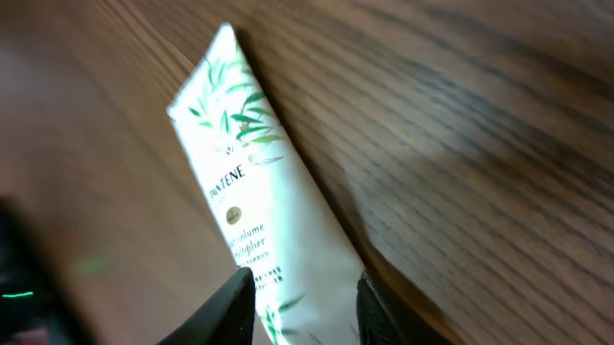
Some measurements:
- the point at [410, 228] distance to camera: 13.9 cm
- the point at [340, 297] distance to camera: 14.4 cm
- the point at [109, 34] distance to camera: 21.5 cm
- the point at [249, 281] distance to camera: 9.0 cm
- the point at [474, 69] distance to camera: 11.2 cm
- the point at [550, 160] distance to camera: 10.7 cm
